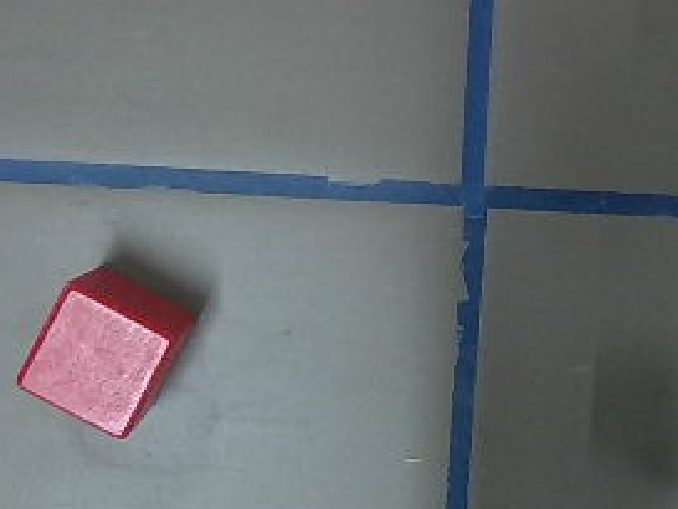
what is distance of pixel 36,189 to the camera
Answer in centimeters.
50 cm.
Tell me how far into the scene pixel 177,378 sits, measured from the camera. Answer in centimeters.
51 cm.
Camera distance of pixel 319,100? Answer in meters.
0.49 m.
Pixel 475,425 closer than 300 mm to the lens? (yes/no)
No.
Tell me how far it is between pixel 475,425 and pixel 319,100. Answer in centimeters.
16 cm.
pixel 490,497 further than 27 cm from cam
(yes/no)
Yes.
